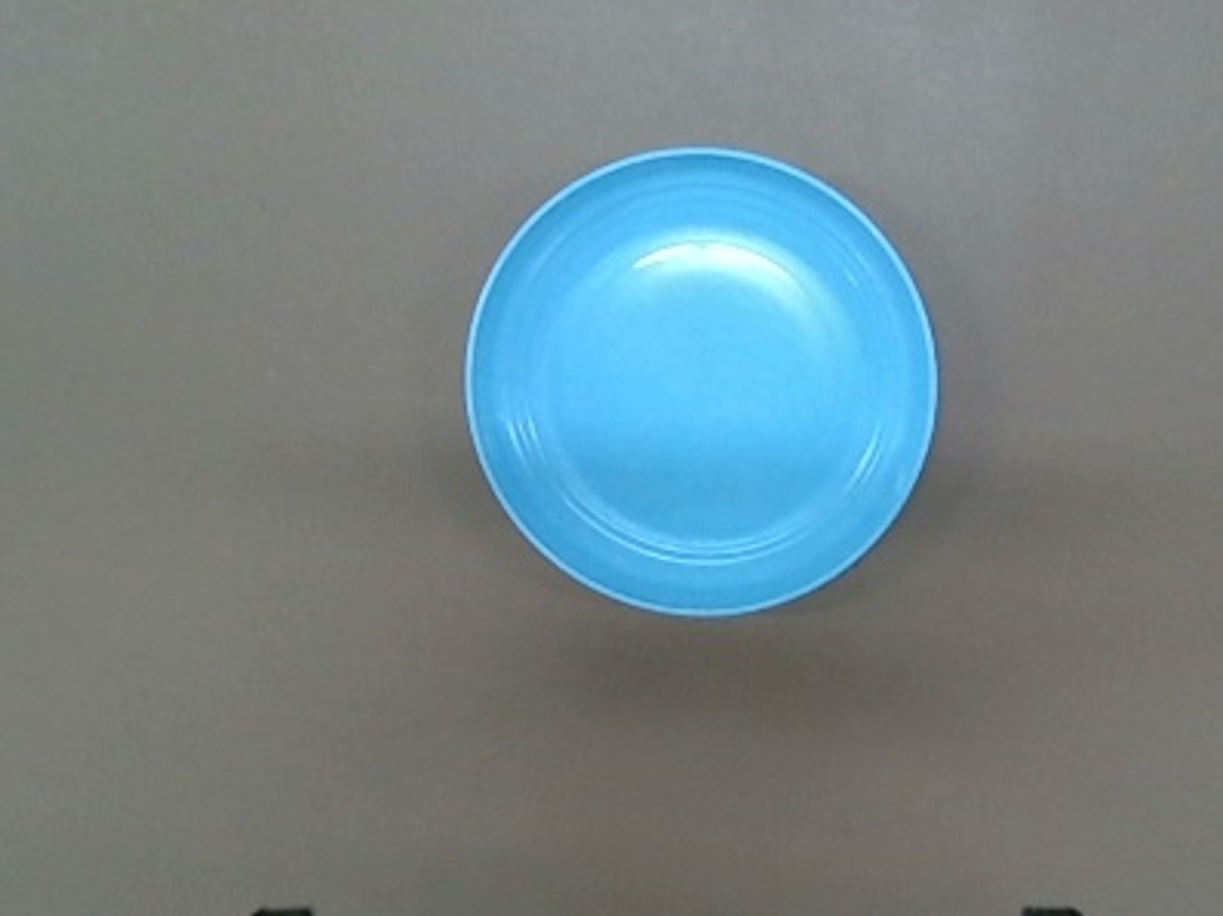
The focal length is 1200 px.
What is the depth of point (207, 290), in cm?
51.9
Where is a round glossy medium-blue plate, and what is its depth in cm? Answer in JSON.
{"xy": [702, 379], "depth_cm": 51.7}
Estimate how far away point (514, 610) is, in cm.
54.6
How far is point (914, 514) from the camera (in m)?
0.53
